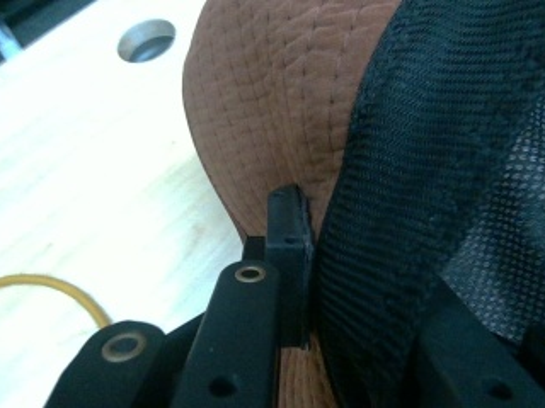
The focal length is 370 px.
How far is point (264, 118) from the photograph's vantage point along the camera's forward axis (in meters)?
0.11

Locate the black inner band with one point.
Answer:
(390, 211)

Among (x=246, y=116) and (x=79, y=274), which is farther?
(x=79, y=274)

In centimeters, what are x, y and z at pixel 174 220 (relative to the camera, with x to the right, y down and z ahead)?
(-6.0, 1.0, 22.8)

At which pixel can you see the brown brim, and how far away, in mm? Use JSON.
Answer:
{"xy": [271, 94], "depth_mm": 102}

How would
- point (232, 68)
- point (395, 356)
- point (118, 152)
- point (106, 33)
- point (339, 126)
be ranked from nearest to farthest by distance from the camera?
point (395, 356) < point (339, 126) < point (232, 68) < point (118, 152) < point (106, 33)

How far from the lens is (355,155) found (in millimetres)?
83

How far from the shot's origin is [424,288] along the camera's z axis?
0.06 meters

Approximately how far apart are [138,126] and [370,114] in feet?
0.73

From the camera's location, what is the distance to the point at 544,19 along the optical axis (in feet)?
0.18

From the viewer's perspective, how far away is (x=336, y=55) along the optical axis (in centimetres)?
9.0

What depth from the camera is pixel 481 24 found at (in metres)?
0.07

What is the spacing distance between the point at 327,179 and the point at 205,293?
0.438 ft

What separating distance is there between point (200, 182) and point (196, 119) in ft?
0.32

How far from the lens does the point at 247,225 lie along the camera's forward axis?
131 millimetres

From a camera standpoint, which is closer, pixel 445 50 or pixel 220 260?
pixel 445 50

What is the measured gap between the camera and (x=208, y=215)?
225 millimetres

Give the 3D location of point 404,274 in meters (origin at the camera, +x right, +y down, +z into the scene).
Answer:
(0.023, 0.012, 0.065)

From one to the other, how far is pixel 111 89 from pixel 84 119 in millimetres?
32
